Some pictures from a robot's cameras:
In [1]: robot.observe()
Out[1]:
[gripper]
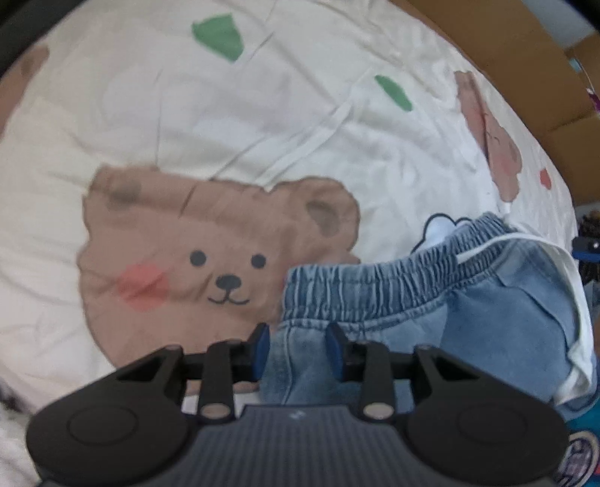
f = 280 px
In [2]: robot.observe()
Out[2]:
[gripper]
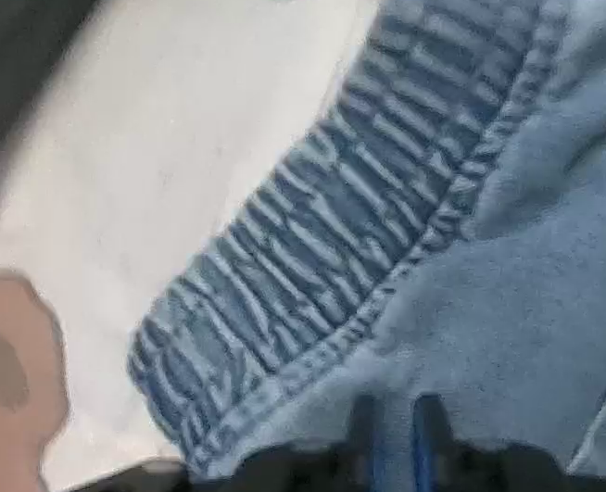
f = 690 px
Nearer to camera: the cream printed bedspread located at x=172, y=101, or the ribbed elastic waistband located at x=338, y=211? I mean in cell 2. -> ribbed elastic waistband
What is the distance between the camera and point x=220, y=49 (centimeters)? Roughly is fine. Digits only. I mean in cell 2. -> 24
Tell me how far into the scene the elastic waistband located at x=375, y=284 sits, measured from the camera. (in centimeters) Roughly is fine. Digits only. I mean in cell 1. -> 17
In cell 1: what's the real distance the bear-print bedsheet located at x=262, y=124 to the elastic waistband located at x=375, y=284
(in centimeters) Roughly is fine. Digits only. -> 15
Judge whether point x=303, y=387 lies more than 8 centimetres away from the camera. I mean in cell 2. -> Yes.
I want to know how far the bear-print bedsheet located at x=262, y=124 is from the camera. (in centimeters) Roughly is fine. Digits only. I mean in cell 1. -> 20
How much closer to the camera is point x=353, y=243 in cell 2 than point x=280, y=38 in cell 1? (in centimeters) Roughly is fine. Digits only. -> 5
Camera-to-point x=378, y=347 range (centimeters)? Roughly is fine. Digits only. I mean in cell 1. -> 11
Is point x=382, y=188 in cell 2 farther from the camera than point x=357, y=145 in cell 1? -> No.
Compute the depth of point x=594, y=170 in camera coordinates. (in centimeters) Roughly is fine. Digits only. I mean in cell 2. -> 16
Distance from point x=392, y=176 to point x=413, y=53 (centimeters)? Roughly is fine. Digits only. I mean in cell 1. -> 23
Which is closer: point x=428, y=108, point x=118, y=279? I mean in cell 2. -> point x=428, y=108
